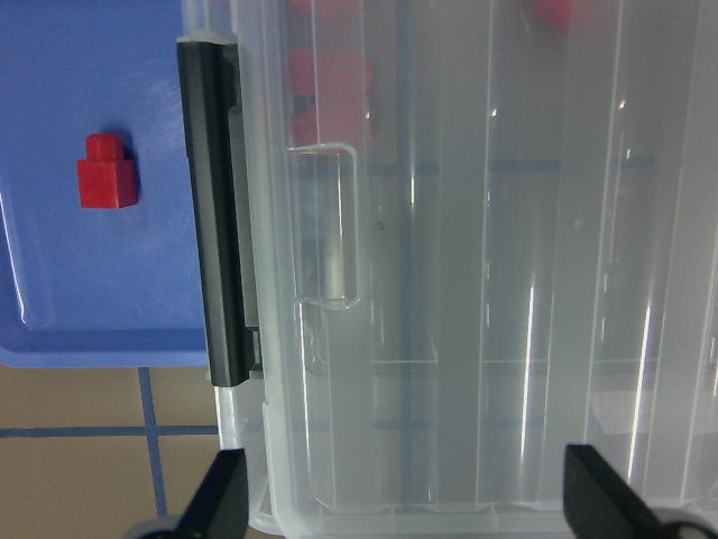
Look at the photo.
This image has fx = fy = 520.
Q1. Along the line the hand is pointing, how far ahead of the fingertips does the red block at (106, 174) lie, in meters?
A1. around 0.246 m

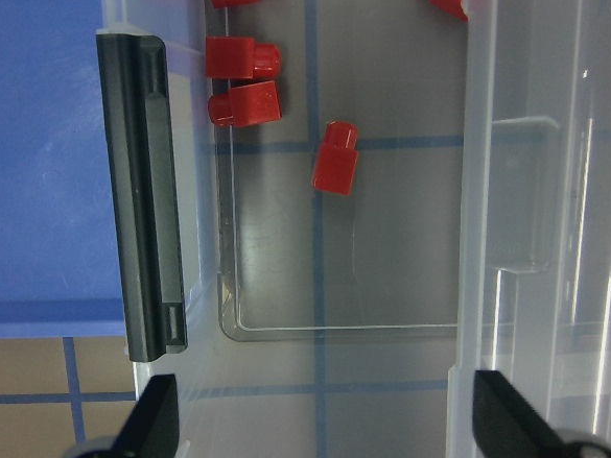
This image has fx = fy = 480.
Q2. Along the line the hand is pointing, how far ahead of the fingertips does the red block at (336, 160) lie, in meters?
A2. around 0.235 m

